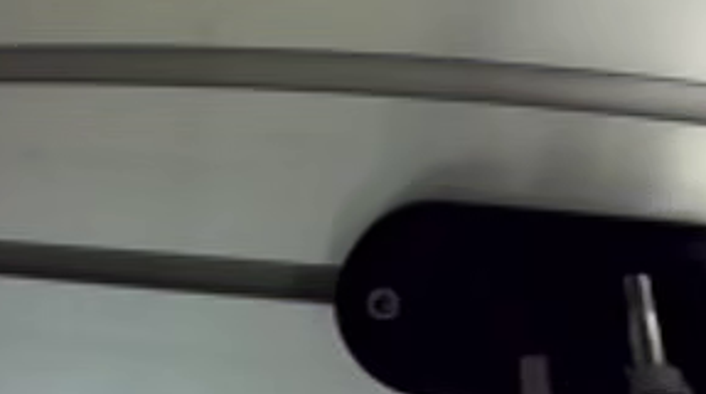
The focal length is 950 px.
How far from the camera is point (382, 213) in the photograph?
0.713 feet

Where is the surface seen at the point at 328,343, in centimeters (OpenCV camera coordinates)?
(-0.6, 3.5, 22.5)

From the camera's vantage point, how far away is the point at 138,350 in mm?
234

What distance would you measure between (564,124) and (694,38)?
35mm

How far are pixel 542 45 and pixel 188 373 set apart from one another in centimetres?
11.7

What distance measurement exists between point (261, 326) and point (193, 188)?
3.7 centimetres

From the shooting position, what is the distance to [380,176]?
21.6cm

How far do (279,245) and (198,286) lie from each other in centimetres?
2.5

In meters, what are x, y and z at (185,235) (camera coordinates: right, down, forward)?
(-0.040, 0.009, 0.226)

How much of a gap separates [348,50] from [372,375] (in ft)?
0.241

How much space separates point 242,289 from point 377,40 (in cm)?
6.8

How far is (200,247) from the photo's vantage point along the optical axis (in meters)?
0.226

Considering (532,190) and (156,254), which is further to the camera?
(156,254)

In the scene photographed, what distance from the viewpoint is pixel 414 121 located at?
0.696 ft

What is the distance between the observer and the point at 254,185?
8.69 inches

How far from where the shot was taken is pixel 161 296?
0.753 feet

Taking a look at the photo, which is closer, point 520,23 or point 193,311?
point 520,23

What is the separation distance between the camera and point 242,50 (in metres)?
0.220

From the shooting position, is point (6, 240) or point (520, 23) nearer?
point (520, 23)

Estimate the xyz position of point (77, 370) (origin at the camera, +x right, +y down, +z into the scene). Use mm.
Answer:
(-73, 44, 238)

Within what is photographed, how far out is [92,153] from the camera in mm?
226
